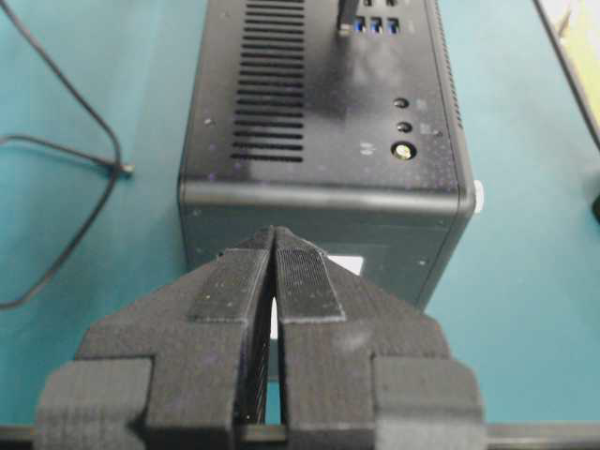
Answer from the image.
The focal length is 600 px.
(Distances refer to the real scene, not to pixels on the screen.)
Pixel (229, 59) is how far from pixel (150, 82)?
282 mm
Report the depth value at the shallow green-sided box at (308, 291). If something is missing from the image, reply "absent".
absent
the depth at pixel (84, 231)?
436 mm
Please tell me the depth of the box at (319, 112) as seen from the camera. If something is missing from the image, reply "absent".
255 mm
